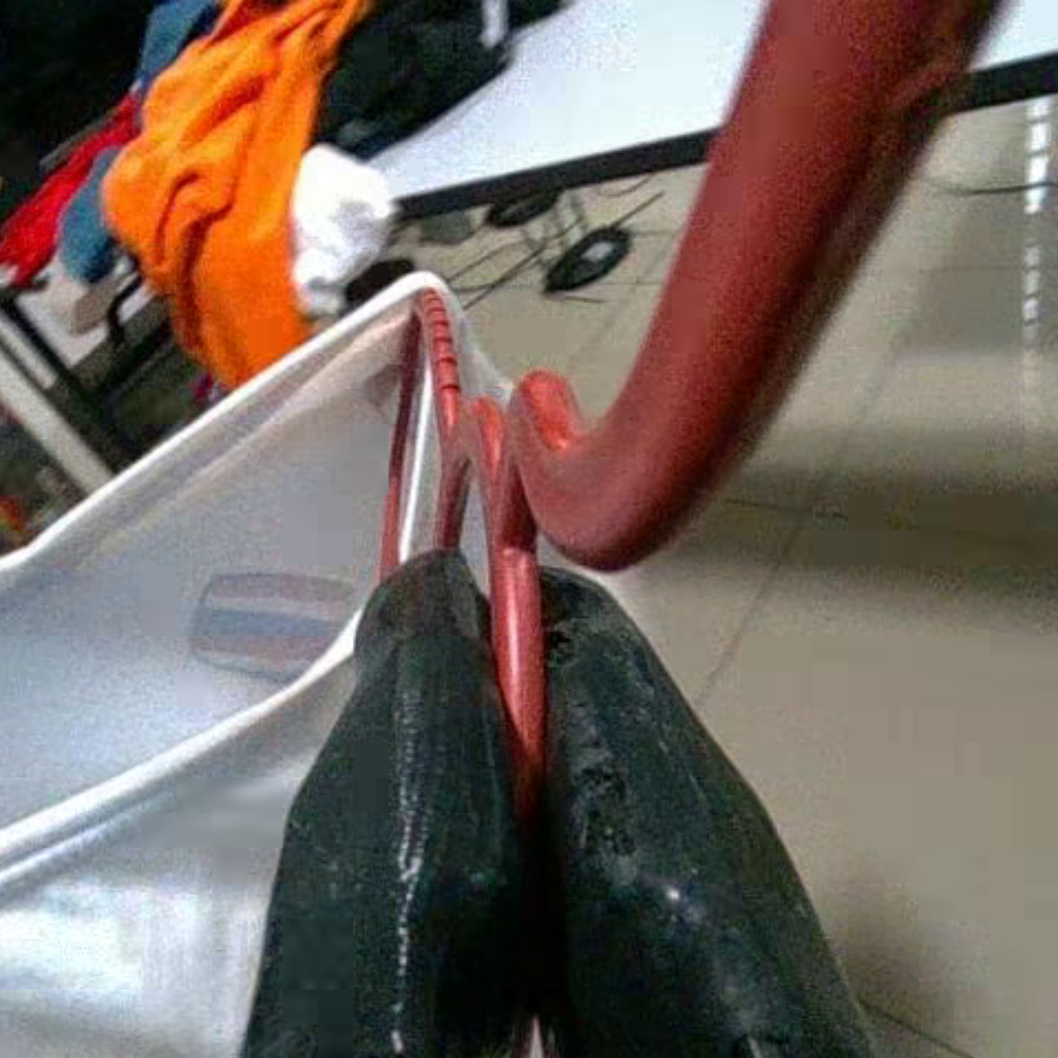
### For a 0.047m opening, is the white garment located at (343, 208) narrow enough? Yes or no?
No.

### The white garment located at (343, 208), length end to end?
Approx. 0.126m.

